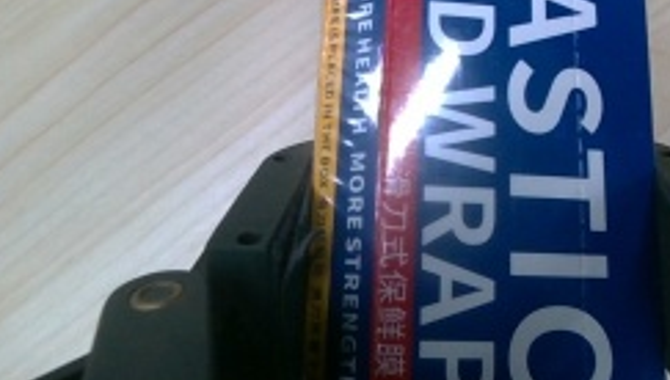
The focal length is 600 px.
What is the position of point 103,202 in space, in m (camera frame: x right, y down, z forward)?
(-0.068, 0.003, 0.188)

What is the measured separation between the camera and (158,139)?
0.19 meters

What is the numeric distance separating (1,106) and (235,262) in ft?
0.50

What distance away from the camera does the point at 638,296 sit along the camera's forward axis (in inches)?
3.10

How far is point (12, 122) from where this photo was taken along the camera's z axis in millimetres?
191

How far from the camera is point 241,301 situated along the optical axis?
0.07 m

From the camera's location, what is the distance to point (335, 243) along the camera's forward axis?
8.3 cm

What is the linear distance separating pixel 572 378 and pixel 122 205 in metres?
0.15

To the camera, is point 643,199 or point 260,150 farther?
point 260,150

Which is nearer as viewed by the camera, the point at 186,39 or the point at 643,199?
the point at 643,199

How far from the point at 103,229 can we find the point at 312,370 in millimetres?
125

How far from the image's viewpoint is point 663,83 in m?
0.18

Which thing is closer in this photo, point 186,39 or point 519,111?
point 519,111

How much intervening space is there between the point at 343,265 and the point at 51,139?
14.0 cm

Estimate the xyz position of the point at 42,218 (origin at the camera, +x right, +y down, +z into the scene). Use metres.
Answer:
(-0.085, 0.008, 0.188)

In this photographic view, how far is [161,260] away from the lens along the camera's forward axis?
18.6 centimetres

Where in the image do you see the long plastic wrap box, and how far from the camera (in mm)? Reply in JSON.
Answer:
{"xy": [492, 92], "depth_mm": 84}

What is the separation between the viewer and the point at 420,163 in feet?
0.27
